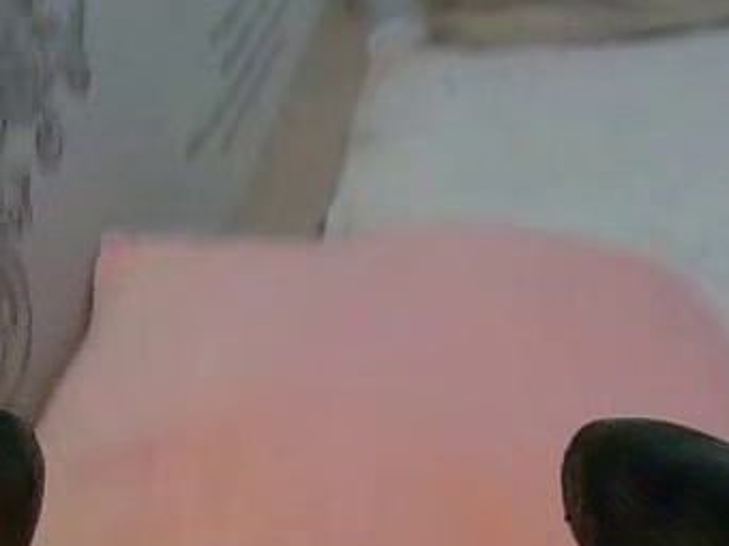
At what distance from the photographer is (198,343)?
0.839ft

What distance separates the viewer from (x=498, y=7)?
1084mm

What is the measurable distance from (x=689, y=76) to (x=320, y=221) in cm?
42.9

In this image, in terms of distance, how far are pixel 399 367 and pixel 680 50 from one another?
33.77 inches

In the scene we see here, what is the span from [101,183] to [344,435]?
0.221m

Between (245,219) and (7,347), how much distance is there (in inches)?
12.79

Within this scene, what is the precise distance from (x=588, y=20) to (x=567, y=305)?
85.7cm

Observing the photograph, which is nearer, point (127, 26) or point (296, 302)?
point (296, 302)

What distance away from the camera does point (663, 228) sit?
645 millimetres

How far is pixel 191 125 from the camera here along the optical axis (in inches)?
20.27

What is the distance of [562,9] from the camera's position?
1.068 meters

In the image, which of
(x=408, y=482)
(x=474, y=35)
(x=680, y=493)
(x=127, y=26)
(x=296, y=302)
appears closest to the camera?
(x=680, y=493)

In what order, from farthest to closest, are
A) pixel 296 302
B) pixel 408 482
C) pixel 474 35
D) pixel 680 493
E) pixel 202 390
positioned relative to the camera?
pixel 474 35 → pixel 296 302 → pixel 202 390 → pixel 408 482 → pixel 680 493

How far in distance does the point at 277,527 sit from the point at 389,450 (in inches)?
1.34

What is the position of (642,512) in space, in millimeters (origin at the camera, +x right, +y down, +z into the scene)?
(28, 24, 90)

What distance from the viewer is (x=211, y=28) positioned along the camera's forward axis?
58.6 cm

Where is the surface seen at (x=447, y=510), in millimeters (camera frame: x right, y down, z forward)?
(17, 49, 179)

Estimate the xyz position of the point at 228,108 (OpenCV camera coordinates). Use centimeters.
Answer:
(-9.4, -11.2, 60.2)

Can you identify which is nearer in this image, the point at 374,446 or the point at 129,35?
the point at 374,446

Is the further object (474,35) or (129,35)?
(474,35)

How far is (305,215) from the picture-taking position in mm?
694

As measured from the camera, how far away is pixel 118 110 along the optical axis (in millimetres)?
410

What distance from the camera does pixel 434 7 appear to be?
1.143 m
